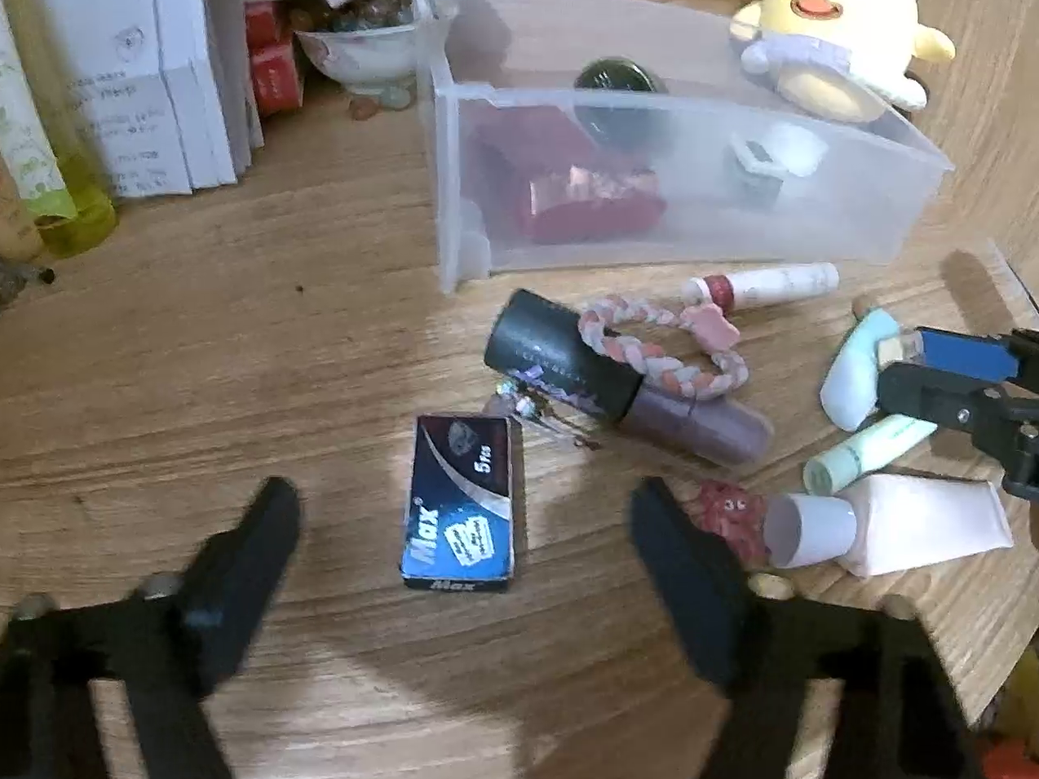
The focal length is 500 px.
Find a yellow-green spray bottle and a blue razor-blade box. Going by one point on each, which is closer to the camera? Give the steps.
Yellow-green spray bottle: at (59, 165), depth ≈ 16.6 cm
Blue razor-blade box: at (457, 515), depth ≈ 12.2 cm
Comparison: 12.2 < 16.6
Answer: blue razor-blade box
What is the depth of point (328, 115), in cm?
27.3
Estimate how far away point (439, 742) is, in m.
0.09
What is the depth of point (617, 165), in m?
0.15
